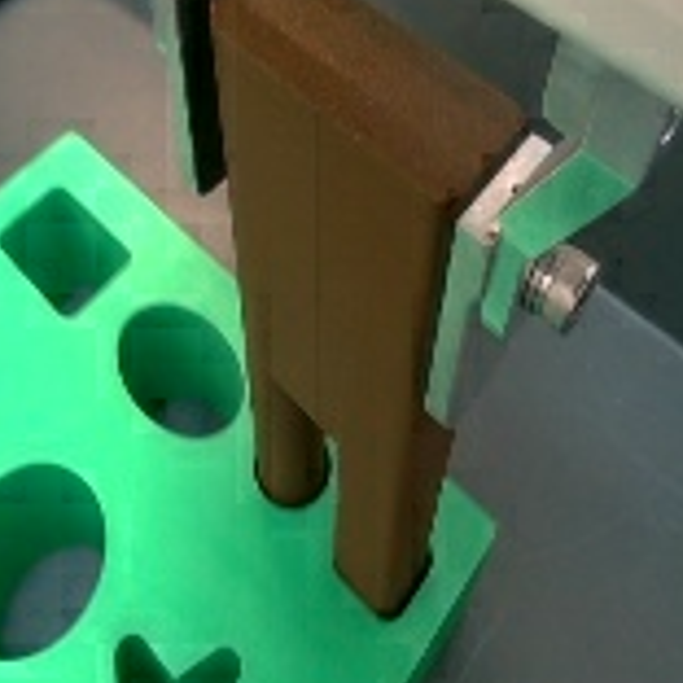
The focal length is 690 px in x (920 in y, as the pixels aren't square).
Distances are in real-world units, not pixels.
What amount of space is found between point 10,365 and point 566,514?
0.226 meters

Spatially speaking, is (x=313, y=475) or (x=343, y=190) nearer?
(x=343, y=190)

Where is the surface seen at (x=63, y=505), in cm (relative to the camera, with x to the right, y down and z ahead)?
(-10.3, 4.6, 24.5)

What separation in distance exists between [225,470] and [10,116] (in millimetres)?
254

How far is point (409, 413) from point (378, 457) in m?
0.019

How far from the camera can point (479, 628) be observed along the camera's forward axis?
26.2 cm

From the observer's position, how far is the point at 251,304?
0.168 m

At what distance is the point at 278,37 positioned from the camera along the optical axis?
12.4 centimetres

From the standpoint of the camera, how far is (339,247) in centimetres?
13.2

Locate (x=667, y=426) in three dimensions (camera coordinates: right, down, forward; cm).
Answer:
(14.4, 2.9, 31.1)

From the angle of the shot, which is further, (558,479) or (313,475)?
(558,479)

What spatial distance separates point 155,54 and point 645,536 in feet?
1.098

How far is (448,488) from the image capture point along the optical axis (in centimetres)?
23.3

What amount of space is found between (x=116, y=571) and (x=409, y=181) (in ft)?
0.494

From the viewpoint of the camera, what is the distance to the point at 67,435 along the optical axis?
23.5 centimetres

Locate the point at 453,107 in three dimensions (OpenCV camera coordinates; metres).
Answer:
(0.018, -0.029, 0.116)

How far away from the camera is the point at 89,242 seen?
0.305 meters

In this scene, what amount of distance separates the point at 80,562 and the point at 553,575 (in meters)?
0.188

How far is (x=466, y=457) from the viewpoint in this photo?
0.977ft

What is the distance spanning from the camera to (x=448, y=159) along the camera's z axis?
111 millimetres

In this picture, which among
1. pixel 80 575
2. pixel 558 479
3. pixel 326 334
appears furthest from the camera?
pixel 558 479

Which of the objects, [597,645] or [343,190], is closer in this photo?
[343,190]

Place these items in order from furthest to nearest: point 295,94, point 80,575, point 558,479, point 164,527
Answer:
point 558,479
point 80,575
point 164,527
point 295,94
